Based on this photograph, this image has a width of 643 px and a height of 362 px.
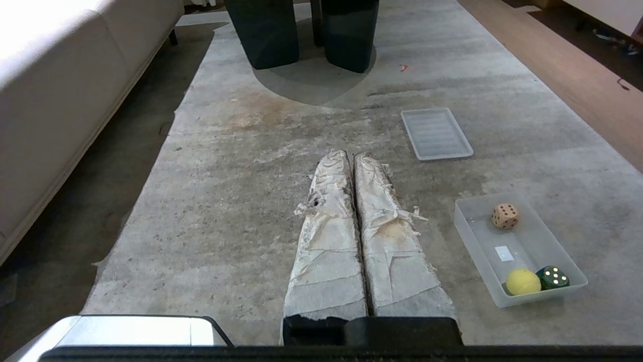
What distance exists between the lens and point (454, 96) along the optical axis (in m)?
1.29

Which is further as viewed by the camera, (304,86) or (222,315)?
(304,86)

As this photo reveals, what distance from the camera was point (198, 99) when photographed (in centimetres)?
142.5

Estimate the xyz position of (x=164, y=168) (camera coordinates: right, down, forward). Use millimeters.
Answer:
(-551, -46, 1122)

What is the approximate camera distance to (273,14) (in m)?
1.38

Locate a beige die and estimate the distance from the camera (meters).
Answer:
(505, 215), 0.817 meters

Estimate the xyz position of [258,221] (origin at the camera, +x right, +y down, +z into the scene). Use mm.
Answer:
(-185, 114, 931)

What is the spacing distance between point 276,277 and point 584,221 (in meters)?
0.82

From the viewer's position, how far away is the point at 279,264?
2.717 ft

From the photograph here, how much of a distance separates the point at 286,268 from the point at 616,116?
1.27 metres

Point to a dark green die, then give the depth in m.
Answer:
(552,277), 0.692 m

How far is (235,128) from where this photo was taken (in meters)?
1.25

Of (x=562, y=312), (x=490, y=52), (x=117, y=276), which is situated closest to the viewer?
(x=562, y=312)

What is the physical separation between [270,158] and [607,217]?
99.0cm

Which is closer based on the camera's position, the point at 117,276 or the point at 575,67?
the point at 117,276

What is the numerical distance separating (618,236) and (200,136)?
1.33m

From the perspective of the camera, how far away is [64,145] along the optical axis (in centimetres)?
90.8

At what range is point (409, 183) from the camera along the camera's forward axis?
0.98 m

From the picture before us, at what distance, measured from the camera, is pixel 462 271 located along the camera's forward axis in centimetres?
77.5
